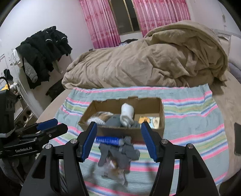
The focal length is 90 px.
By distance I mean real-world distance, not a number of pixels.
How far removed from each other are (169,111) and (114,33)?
2.789 m

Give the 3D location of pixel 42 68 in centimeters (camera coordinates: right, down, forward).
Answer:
(-105.9, -41.4, 90.9)

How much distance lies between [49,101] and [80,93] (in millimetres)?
1591

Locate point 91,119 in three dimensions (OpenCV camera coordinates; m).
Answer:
(-0.089, 0.068, 0.289)

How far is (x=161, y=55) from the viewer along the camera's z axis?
0.374m

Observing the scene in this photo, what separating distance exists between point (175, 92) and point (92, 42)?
3.116 meters

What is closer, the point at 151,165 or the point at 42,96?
the point at 151,165

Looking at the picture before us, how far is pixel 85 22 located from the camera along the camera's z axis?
211.5cm

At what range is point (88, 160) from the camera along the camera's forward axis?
226 mm

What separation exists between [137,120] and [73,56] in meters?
2.431

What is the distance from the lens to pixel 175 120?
26.4 cm

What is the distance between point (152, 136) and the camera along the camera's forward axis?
0.085 metres

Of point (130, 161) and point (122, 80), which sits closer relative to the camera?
point (130, 161)

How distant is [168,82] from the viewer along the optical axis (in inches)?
15.87

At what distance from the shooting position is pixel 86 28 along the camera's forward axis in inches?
88.72

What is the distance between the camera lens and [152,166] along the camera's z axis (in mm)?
182

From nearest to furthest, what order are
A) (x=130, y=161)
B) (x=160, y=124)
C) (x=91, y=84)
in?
(x=130, y=161), (x=160, y=124), (x=91, y=84)

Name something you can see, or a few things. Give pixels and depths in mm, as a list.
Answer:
- blue patterned sock roll [108, 140]: 223 mm
- striped towel [188, 120]: 243 mm
- open cardboard box [119, 131]: 227 mm
- bunched beige duvet [143, 64]: 413 mm
